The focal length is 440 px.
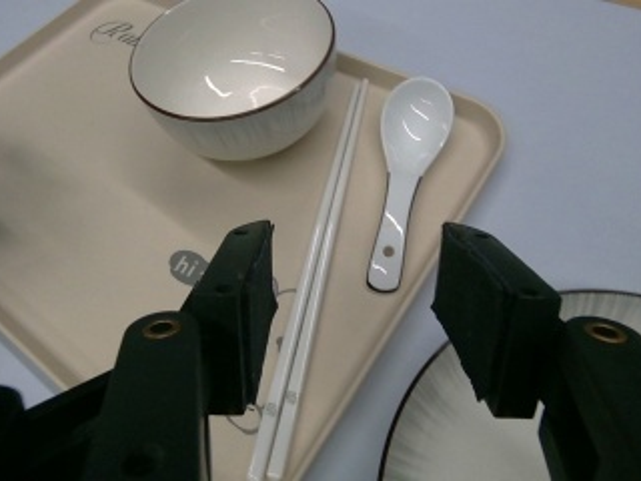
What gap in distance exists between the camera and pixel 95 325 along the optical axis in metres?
0.235

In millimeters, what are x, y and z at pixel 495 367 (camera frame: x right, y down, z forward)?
(32, 23, 80)

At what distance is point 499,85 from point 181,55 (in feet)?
0.684

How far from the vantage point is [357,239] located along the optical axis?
0.243m

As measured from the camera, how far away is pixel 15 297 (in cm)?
24.9

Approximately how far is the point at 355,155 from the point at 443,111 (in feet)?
0.191

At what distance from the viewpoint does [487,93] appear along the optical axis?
0.288 meters

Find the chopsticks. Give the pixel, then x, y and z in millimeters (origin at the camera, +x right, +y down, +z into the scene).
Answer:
[325,249], at (3, 5, 241)

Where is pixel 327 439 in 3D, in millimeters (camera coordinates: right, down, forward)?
(3, 90, 197)

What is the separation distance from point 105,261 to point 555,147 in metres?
0.277

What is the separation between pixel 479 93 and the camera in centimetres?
28.9

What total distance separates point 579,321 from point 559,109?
0.250 metres

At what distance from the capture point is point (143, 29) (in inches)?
14.32

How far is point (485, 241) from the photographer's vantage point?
9.4 centimetres

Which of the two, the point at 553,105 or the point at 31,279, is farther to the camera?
the point at 553,105

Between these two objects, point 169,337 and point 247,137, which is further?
point 247,137

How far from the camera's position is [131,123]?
0.308 m

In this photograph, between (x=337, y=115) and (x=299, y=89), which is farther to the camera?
(x=337, y=115)
